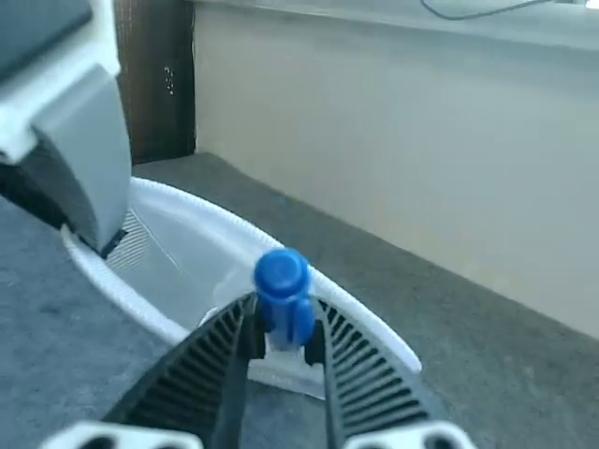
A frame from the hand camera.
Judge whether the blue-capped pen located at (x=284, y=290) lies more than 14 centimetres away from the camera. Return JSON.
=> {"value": false}
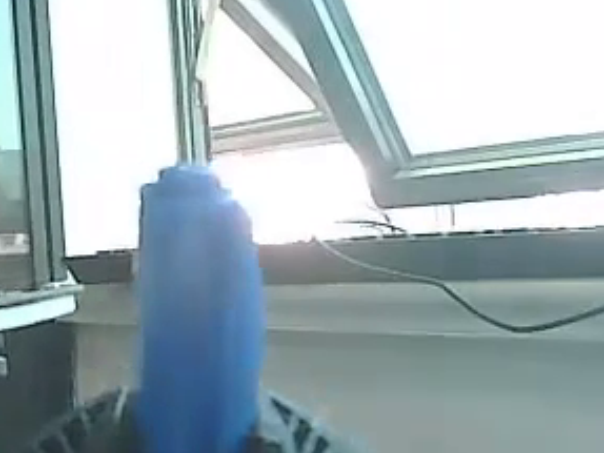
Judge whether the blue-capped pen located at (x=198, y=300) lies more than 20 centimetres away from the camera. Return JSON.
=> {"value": false}
